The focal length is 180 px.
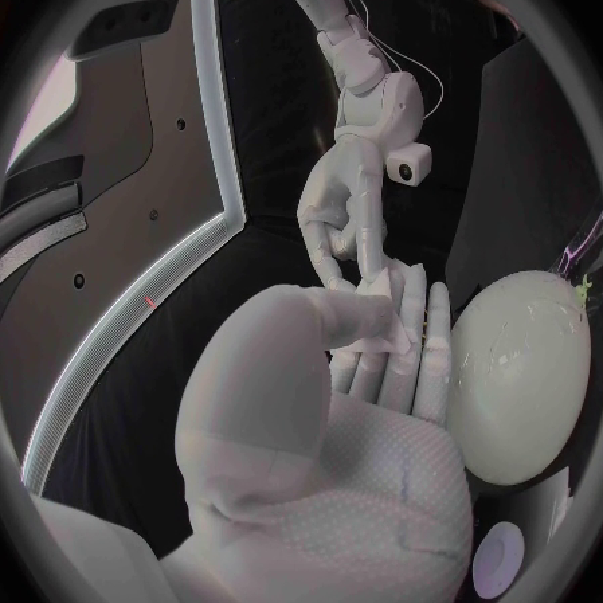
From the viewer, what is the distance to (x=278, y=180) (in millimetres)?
1197

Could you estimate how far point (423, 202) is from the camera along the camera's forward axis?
2.685ft

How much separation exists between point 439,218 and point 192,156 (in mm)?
1657

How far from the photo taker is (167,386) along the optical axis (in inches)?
31.96

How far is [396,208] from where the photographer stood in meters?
0.93

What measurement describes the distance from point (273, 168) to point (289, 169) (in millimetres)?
146

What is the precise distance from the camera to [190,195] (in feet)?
3.70

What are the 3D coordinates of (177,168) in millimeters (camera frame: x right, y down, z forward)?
(-876, -756, 986)

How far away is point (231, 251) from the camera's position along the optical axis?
4.526 ft

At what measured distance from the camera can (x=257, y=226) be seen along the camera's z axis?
1.53 m

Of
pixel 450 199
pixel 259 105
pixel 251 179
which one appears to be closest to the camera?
pixel 450 199

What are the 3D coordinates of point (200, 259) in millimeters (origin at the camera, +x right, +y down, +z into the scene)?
(-838, -280, 1365)

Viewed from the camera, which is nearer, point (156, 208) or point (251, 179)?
point (156, 208)

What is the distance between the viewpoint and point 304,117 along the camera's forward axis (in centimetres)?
86.8

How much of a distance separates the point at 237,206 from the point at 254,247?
1.371 ft

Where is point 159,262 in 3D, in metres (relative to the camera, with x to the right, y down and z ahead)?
(-1.053, -0.235, 1.095)

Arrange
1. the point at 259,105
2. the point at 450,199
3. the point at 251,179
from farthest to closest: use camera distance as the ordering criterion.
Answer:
the point at 251,179 > the point at 259,105 > the point at 450,199

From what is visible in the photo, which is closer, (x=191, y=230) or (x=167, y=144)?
(x=167, y=144)

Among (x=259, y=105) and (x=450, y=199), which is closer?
(x=450, y=199)

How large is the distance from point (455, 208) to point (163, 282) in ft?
6.45

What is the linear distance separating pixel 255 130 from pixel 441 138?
1.18 meters

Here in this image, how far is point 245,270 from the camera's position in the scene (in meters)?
1.21

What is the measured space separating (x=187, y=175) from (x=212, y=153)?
0.25 meters
